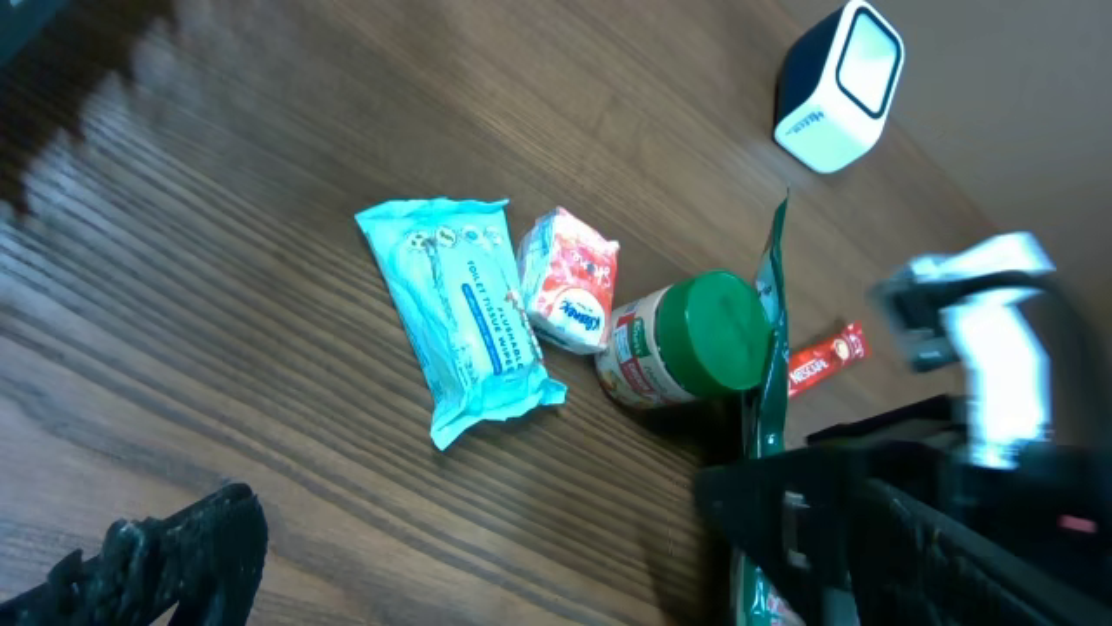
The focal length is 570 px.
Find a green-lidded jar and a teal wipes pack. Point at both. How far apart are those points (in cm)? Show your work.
Green-lidded jar: at (685, 353), depth ≈ 28.6 cm
Teal wipes pack: at (438, 240), depth ≈ 28.4 cm
Gap across the image ≈ 13.7 cm
Depth gap = 28.6 - 28.4 = 0.2 cm
Straight-line distance = √(gap across the image² + depth gap²) = √(13.7² + 0.2²) = 13.7 cm
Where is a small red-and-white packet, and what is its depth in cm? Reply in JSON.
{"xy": [817, 362], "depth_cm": 45.4}
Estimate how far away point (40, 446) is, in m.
0.21
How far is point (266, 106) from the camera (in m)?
0.28
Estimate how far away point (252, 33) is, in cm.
29.0
